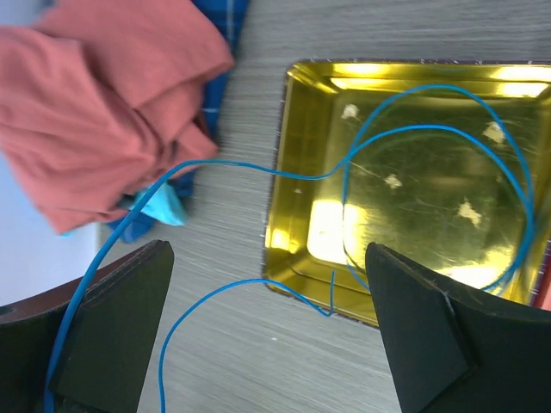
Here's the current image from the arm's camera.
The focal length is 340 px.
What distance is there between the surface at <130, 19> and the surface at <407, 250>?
27.9 cm
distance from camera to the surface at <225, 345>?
35.9 cm
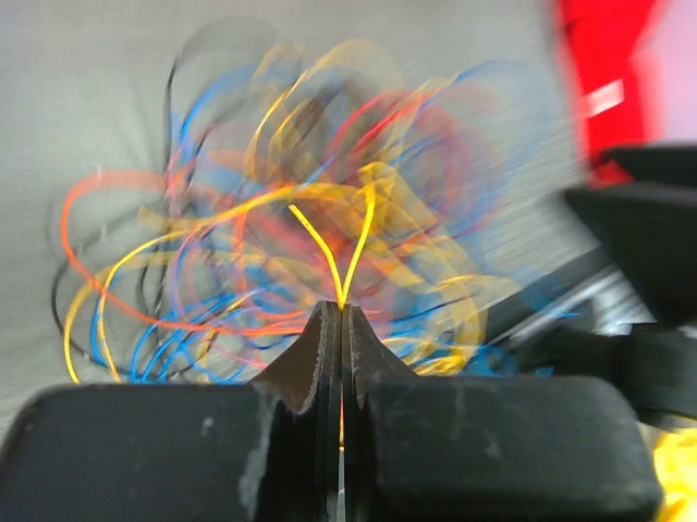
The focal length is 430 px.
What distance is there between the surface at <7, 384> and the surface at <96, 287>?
6.0 cm
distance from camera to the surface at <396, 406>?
3.3 cm
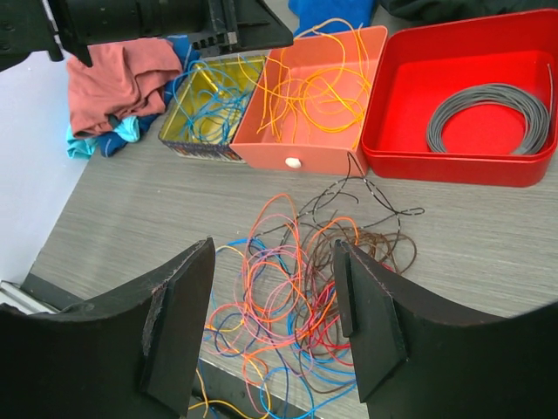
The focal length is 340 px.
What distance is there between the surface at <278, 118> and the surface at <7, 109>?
56.6 cm
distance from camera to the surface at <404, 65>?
47.5 cm
